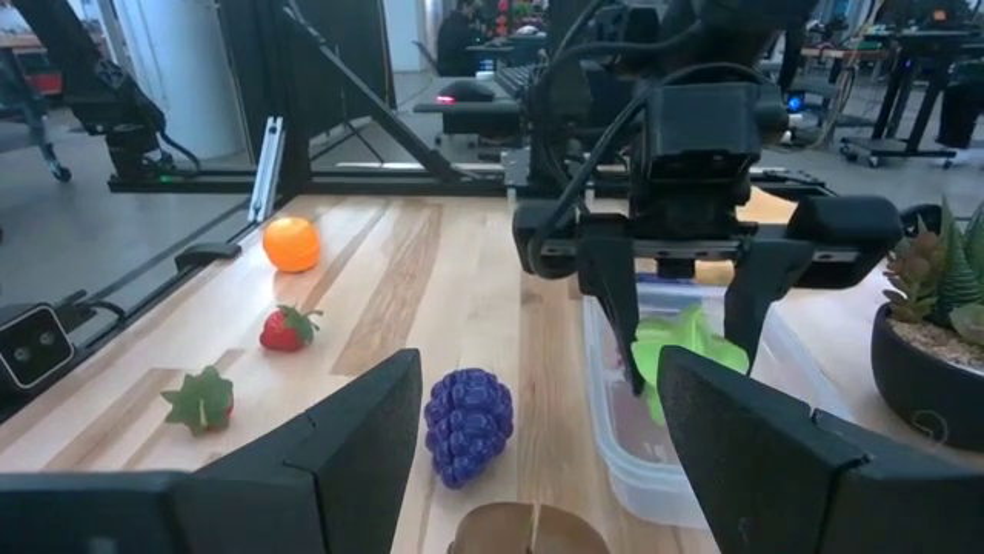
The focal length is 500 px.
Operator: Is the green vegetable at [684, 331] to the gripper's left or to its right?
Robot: Right
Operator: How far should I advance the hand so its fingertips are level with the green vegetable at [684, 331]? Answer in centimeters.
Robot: 11.0 cm
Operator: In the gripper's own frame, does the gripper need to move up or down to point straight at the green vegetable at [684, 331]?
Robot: Down
